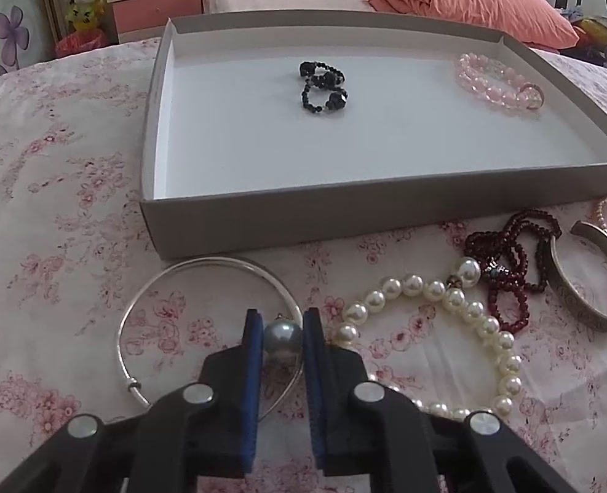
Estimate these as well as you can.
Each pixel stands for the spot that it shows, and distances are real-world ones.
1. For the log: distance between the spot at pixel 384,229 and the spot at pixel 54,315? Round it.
0.15m
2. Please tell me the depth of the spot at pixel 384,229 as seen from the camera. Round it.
0.16m
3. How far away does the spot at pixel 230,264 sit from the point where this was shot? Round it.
0.15m
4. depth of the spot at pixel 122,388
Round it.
0.12m
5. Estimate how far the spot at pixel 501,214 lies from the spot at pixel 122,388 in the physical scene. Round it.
0.19m
